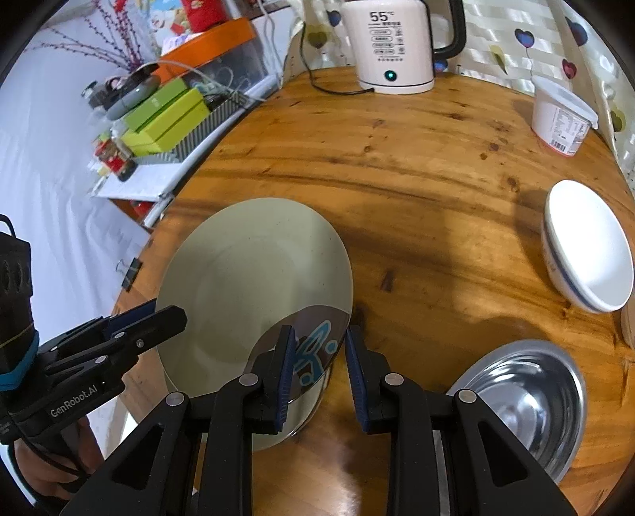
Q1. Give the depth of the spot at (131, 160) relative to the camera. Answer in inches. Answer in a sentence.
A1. Relative to the camera, the spot at (131, 160) sits at a depth of 19.1 in.

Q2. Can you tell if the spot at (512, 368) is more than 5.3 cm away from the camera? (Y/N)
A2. Y

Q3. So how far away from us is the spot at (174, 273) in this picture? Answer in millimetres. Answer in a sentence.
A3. The estimated depth of the spot at (174, 273) from the camera is 171 mm.

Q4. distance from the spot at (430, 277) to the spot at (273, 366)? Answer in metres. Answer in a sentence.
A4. The spot at (273, 366) lies at a distance from the spot at (430, 277) of about 0.142 m.

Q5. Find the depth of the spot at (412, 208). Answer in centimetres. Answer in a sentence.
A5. The camera is separated from the spot at (412, 208) by 20.9 cm.

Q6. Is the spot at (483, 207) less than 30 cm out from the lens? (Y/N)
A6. Y

